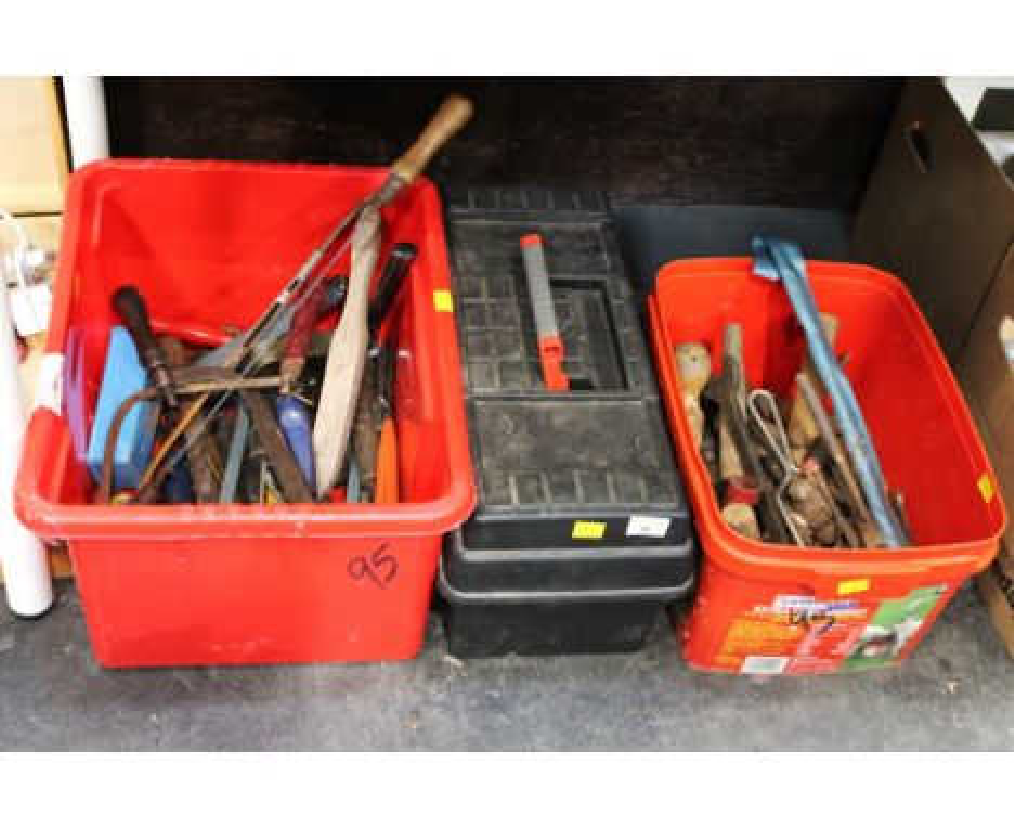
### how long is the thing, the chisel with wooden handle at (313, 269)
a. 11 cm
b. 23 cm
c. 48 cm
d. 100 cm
c

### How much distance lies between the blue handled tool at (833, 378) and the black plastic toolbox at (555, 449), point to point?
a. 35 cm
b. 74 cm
a

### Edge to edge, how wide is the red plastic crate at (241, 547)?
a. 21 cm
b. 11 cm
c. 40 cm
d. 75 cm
c

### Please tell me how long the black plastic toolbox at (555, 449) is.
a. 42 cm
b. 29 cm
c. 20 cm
a

